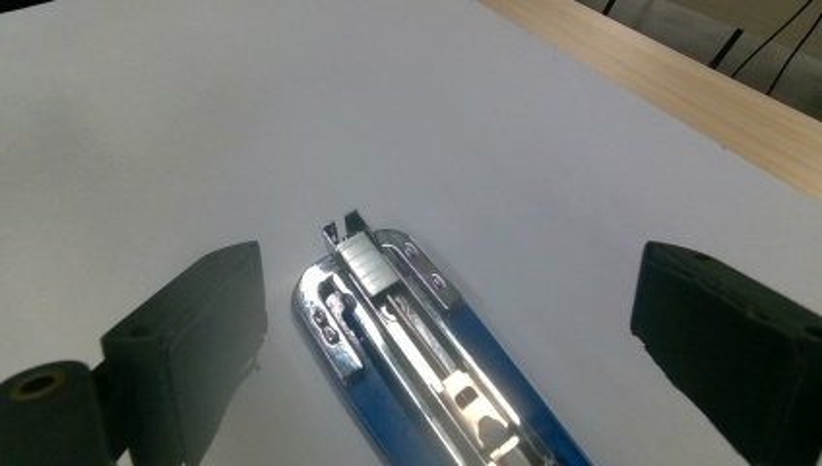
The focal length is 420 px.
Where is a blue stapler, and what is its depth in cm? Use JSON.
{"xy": [448, 408], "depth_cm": 12.2}
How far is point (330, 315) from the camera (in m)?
0.15
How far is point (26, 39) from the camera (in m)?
0.29
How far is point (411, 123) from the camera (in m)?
0.24
